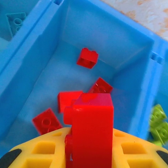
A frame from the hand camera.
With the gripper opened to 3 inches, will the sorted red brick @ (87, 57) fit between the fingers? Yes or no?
Yes
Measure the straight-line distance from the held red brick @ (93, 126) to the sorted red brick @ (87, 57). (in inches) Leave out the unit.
7.7
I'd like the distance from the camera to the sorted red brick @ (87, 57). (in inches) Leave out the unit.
9.7
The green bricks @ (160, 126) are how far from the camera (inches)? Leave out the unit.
10.5
